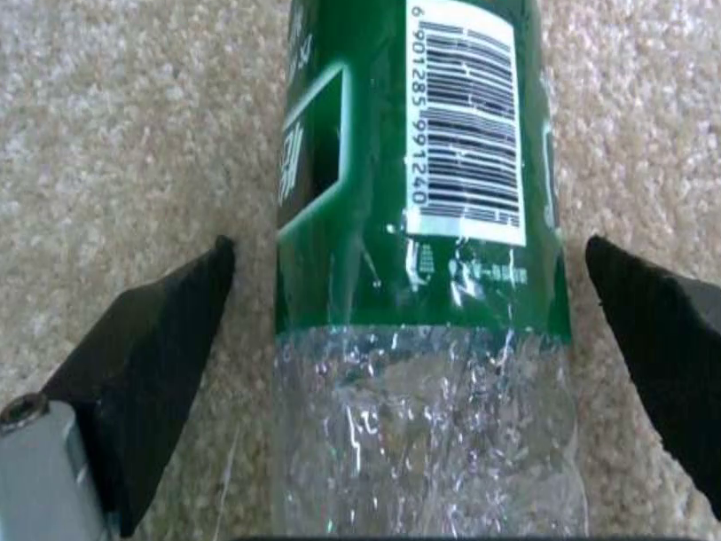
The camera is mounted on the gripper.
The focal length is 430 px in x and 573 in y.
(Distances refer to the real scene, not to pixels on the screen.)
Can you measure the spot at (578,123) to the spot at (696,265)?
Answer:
58 mm
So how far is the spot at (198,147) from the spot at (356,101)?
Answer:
85 mm
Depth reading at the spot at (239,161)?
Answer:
154 mm
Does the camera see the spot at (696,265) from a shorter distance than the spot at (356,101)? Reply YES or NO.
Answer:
NO
